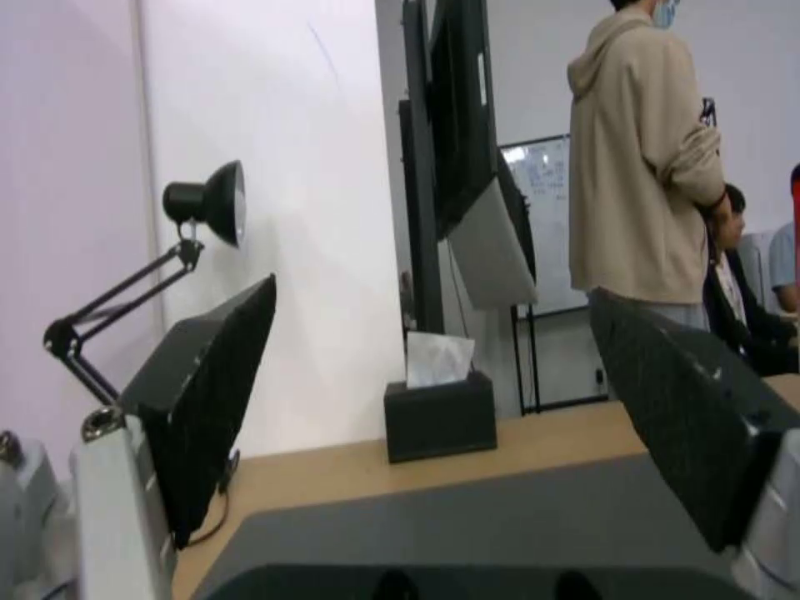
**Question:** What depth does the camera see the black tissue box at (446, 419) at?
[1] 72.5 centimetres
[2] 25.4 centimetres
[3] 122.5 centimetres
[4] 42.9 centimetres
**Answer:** [1]

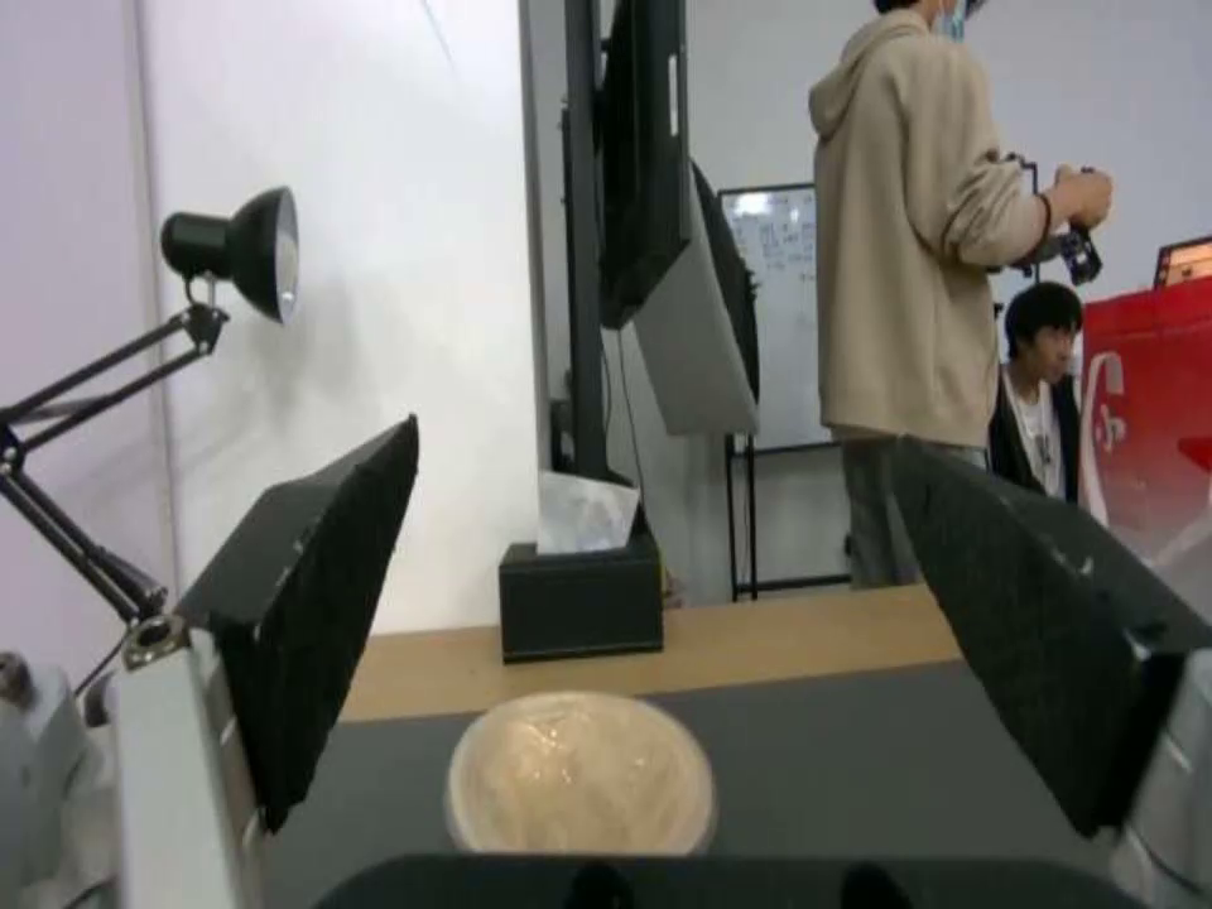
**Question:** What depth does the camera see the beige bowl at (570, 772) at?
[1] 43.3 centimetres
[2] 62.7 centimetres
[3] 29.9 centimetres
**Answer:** [1]

